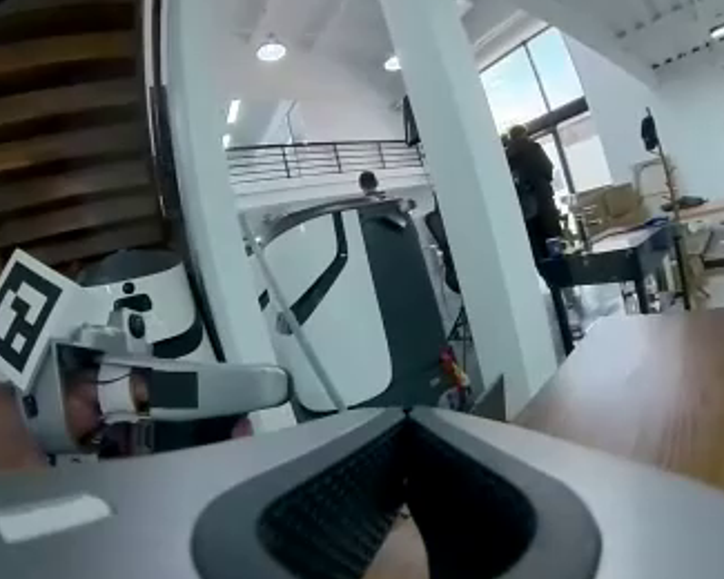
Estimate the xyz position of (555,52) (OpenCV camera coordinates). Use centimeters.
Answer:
(374.7, -463.2, 493.6)

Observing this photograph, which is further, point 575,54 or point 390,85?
point 390,85

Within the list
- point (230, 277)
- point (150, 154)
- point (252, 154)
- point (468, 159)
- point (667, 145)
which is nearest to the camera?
point (230, 277)

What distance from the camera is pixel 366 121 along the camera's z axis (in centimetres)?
708.8

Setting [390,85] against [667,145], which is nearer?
[667,145]

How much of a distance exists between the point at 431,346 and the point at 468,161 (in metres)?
0.791

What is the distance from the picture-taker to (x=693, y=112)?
3066mm

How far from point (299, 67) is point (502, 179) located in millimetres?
6939

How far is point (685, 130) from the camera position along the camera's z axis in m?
3.287

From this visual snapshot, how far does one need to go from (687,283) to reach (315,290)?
2.239m

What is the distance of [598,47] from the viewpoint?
2.453 m

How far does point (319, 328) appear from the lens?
1310 mm

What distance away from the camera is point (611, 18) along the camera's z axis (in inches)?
88.37

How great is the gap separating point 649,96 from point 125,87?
6.449 m

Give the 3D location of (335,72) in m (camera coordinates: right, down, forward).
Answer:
(-0.709, -4.861, 6.659)

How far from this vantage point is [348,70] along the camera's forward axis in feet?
22.288

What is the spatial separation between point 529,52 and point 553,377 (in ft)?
24.985

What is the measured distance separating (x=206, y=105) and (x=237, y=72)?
6412 mm

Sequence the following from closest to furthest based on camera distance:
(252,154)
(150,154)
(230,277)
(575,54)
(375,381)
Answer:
(230,277), (375,381), (150,154), (575,54), (252,154)

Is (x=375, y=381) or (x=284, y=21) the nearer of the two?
(x=375, y=381)

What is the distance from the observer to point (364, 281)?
1359 mm

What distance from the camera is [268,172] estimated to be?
6547mm

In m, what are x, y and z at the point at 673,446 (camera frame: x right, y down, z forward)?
(0.416, 0.233, 0.332)
